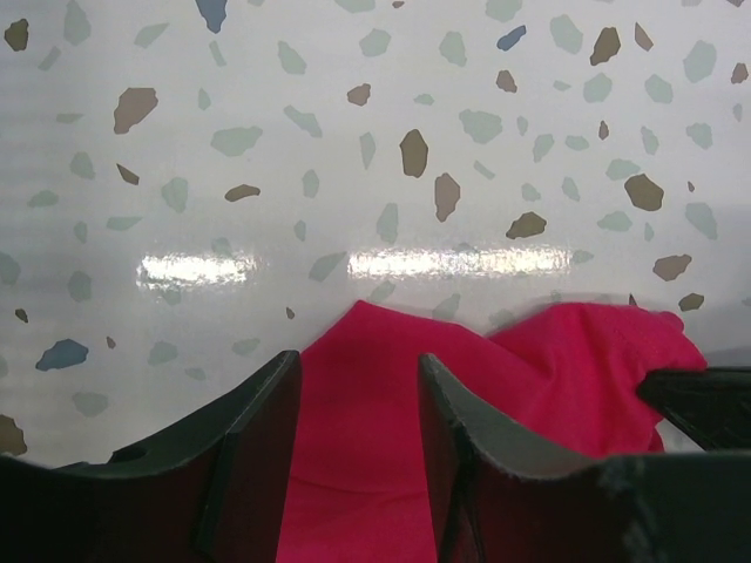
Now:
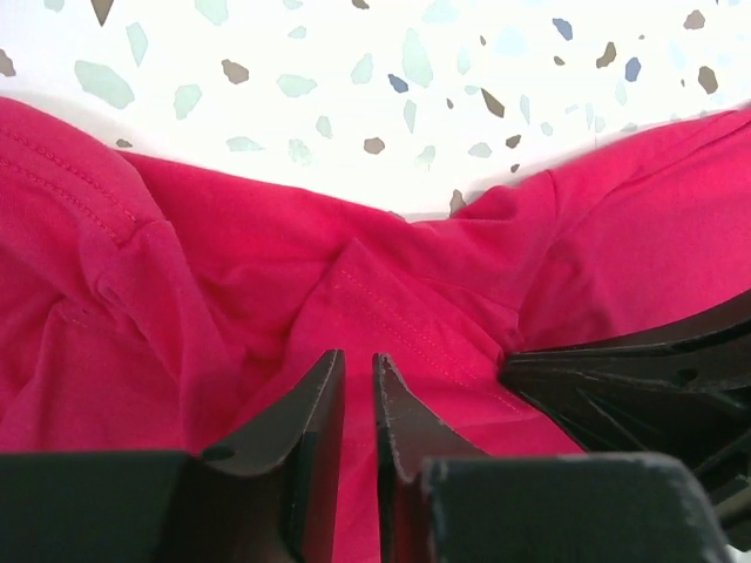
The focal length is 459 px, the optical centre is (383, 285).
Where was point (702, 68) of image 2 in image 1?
out of view
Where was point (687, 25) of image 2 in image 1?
out of view
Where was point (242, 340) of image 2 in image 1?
out of view
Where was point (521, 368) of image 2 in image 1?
moved
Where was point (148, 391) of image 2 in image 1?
out of view
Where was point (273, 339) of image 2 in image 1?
out of view
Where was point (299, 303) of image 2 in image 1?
out of view
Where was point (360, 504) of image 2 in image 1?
out of view
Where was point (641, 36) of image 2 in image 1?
out of view
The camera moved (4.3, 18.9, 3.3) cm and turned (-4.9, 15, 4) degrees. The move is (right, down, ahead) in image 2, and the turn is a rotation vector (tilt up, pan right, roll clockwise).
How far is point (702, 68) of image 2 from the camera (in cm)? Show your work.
In image 1: out of view, so can't triangulate
Depth by eye ≈ 29.5 cm
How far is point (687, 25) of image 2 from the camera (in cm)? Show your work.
In image 1: out of view, so can't triangulate
Depth by eye ≈ 28.6 cm
